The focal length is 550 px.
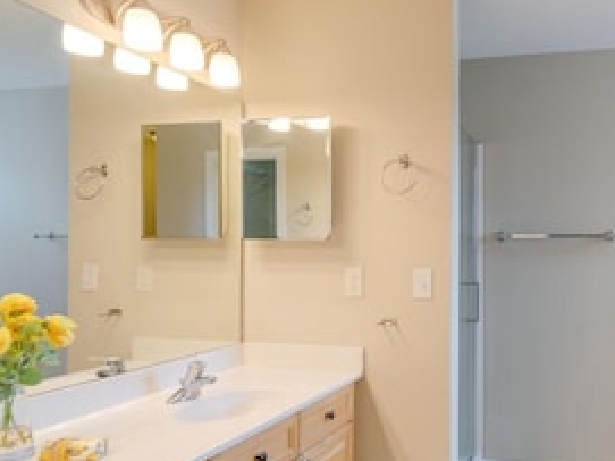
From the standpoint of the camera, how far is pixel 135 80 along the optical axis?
2267mm

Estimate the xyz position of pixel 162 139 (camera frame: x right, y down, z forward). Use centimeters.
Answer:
(-49, -34, 238)

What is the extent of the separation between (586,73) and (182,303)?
2.43 metres

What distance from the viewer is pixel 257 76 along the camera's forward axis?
8.66 feet

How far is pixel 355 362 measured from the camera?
7.77ft

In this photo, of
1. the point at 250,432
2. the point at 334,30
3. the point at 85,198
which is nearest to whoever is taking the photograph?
the point at 250,432

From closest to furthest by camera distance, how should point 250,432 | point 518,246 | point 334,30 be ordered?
point 250,432, point 334,30, point 518,246

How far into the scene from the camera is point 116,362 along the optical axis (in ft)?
6.92

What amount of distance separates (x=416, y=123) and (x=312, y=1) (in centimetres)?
73

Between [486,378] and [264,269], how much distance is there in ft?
4.99

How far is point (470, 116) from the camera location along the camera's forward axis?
3217 millimetres

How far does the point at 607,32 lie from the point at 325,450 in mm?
2469

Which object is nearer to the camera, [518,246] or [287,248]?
[287,248]

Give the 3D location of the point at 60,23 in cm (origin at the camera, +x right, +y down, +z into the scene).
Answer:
(-69, -62, 200)

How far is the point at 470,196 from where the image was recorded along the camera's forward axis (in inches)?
119

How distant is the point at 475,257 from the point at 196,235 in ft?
5.10

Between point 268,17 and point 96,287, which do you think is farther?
point 268,17

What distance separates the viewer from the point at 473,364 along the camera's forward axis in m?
3.06

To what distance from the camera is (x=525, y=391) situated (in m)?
3.00

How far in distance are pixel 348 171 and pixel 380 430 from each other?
112 cm

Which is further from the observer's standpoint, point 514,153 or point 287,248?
point 514,153

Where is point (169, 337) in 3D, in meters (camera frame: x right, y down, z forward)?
(-0.47, 0.41, 2.32)

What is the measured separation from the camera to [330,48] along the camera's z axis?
97.8 inches
